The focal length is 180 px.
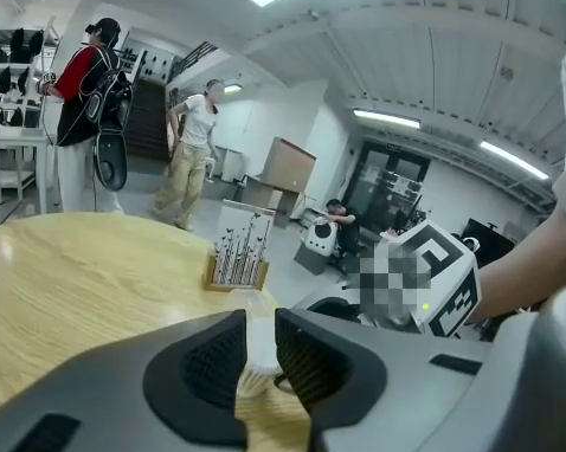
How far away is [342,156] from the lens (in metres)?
4.407

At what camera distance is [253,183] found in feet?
8.118

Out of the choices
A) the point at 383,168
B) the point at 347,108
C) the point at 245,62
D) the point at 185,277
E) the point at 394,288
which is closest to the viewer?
the point at 394,288

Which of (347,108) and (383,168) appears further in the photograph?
(383,168)

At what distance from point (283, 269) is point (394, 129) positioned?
4.211 m

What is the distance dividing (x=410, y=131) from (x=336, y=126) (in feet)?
5.720

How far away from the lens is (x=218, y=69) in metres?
3.068

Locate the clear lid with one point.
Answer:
(261, 342)

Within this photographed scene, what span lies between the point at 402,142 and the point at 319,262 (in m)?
4.077

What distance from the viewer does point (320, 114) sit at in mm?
3029

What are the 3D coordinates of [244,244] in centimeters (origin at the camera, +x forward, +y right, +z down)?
(28.1, -6.1, 3.0)

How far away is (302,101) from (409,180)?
11.712ft

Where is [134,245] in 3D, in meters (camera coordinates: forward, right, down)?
(0.269, -0.279, 0.038)

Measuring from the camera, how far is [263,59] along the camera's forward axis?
8.389 ft

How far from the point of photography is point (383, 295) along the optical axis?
0.497 feet

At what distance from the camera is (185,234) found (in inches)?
14.94

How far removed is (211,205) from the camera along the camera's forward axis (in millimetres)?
2980

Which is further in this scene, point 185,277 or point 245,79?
point 245,79
